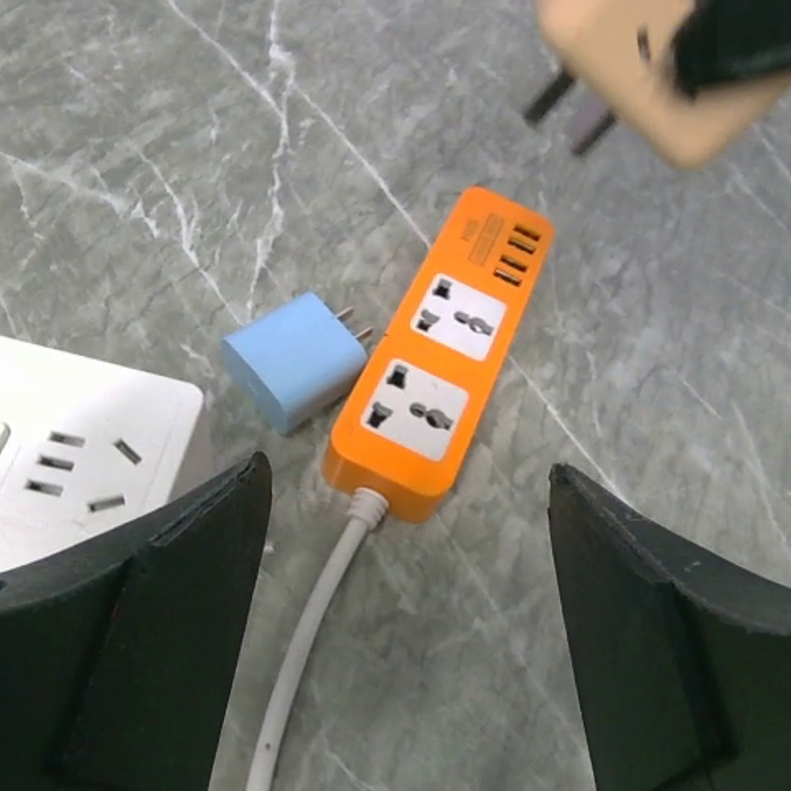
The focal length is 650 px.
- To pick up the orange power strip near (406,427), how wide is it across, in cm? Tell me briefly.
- The orange power strip near (406,427) measures 4.7 cm across.
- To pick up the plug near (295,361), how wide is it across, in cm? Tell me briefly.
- The plug near (295,361) measures 4.7 cm across.
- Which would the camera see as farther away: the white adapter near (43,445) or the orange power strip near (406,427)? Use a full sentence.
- Of the white adapter near (43,445) and the orange power strip near (406,427), the one with the larger depth is the orange power strip.
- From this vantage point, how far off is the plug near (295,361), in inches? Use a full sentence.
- The camera is separated from the plug near (295,361) by 9.8 in.
